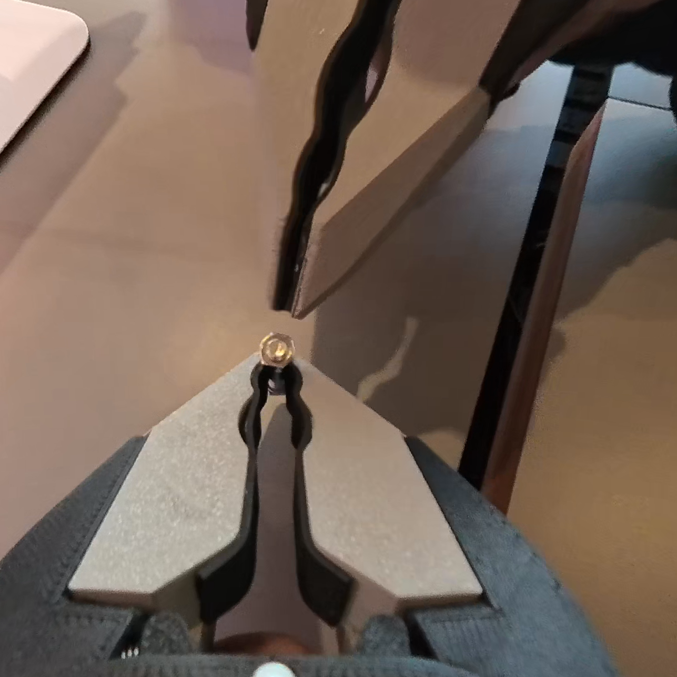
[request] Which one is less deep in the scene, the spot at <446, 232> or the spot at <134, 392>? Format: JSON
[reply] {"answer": "spot at <134, 392>"}
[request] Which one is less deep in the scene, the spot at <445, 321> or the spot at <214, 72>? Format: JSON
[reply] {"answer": "spot at <445, 321>"}
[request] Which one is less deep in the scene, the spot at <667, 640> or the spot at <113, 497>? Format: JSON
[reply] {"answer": "spot at <113, 497>"}
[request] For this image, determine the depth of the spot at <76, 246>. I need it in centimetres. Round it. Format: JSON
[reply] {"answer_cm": 20}
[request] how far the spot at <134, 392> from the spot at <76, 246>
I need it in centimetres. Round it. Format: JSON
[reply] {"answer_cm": 9}
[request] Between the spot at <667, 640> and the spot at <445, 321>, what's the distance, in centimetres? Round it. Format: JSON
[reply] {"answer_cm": 13}
